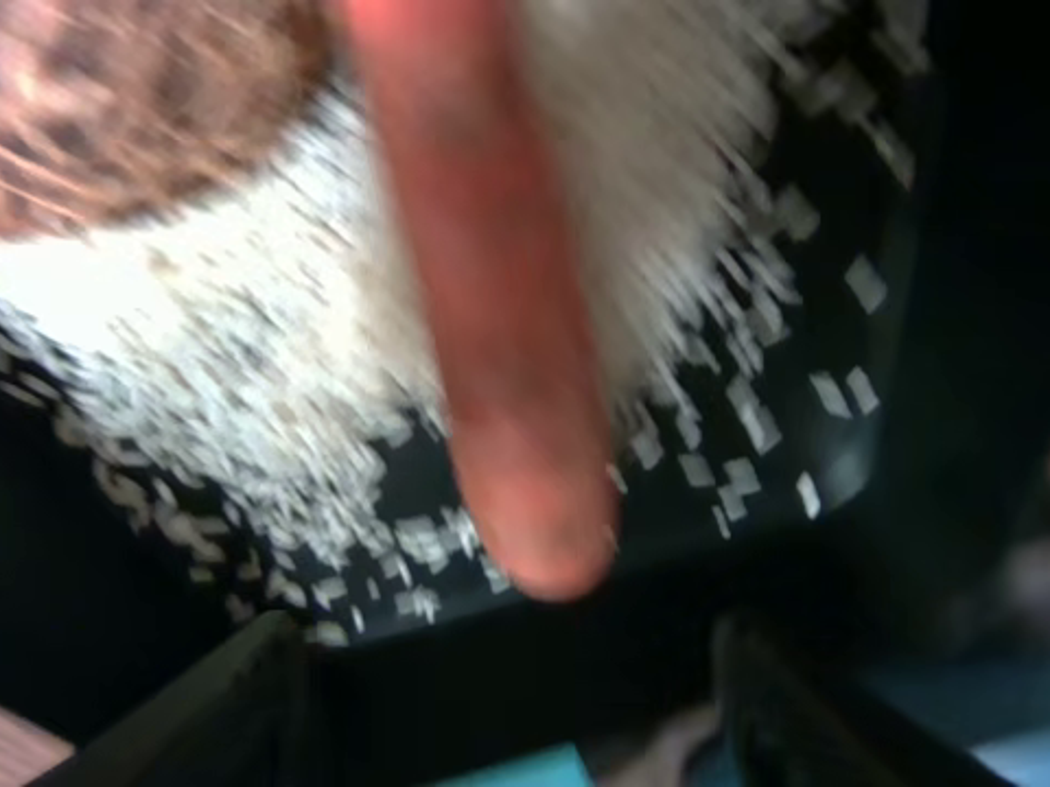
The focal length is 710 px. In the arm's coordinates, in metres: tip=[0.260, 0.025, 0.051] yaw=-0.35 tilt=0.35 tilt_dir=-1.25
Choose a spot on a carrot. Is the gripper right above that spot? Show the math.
Carrot: at (473, 178)
Spot straight below the gripper: (463, 467)
Gap right in the picture: about 0.003 m
Gap up in the picture: about 0.051 m
Picture right, in the arm's axes = (cos(yaw), sin(yaw)) = (cos(-0.35), sin(-0.35)) = (0.939, -0.343)
Picture up, in the arm's axes = (-sin(yaw), cos(yaw)) = (0.343, 0.939)
Move = gap right * picture right + gap up * picture up = 0.003 * (0.939, -0.343) + 0.051 * (0.343, 0.939) = (0.020, 0.047) m
Target = tip + move = (0.260, 0.025) + (0.020, 0.047) = (0.280, 0.072) m
Length of the move = sqrt(0.020^2 + 0.047^2) = 0.051 m
Lined up (within 0.02 m)? 0.051 >= 0.02, so no
